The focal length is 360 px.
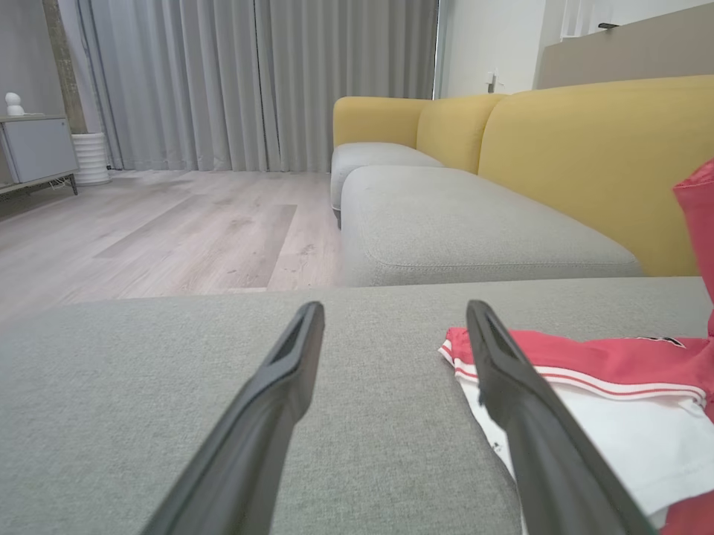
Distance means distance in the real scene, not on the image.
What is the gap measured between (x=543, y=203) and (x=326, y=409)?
1044 millimetres

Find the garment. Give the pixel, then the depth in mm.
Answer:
[661, 371], 223 mm

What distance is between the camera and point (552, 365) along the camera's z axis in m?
0.233

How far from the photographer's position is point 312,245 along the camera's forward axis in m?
1.641

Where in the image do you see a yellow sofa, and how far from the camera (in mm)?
(661, 149), 647 mm

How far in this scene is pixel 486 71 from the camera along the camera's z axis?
2.186 meters

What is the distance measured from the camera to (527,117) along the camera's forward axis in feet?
3.846

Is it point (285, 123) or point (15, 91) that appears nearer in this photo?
point (15, 91)

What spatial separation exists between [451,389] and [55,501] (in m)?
0.232

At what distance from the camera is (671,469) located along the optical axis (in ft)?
0.522

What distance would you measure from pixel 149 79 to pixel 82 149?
96.9 cm

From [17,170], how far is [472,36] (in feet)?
9.182

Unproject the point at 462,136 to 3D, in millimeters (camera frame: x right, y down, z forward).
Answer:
(511, -635, 1733)

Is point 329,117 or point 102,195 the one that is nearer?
point 102,195

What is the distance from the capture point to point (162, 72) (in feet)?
10.596

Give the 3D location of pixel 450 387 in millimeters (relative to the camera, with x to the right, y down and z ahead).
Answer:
(66, 85, 248)

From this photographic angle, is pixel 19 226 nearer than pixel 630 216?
No

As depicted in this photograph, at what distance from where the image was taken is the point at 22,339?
1.137ft

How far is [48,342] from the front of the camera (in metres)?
0.337
